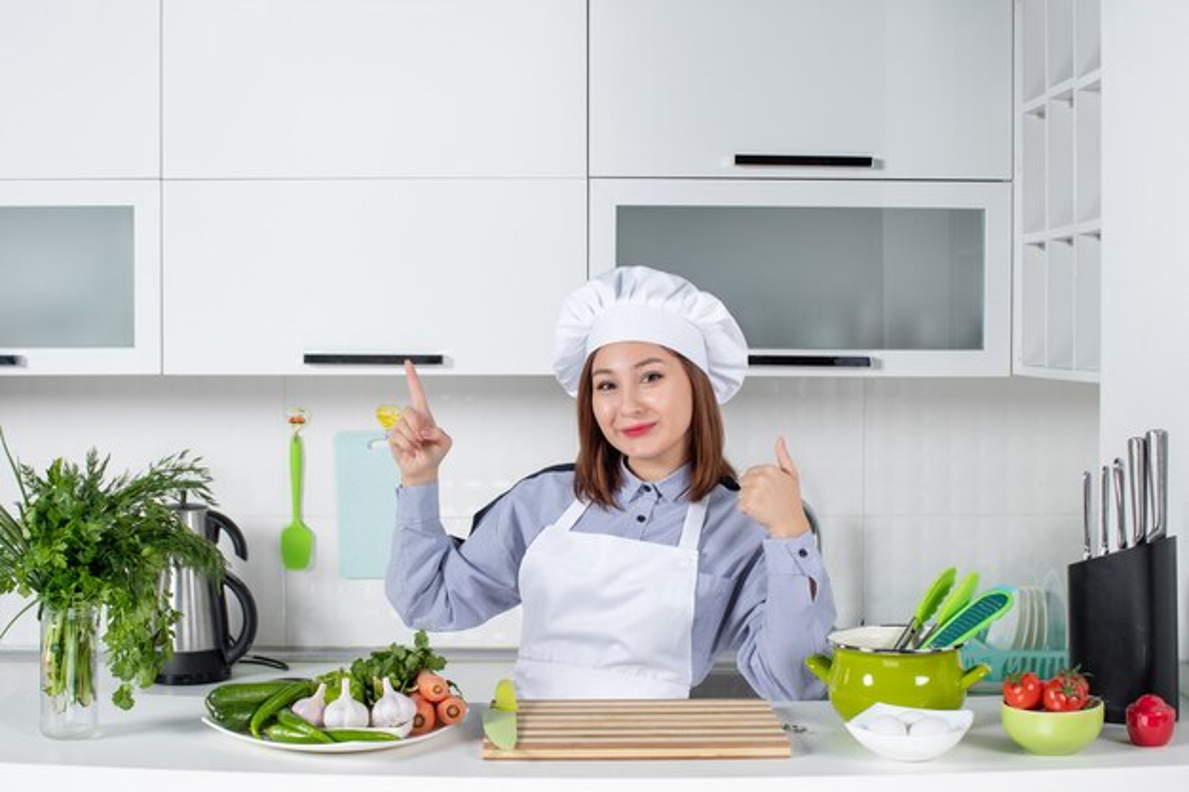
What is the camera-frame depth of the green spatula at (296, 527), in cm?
316.2
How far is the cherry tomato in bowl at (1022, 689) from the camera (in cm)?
162.5
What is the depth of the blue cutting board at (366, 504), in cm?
317.0
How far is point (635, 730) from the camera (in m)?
1.65
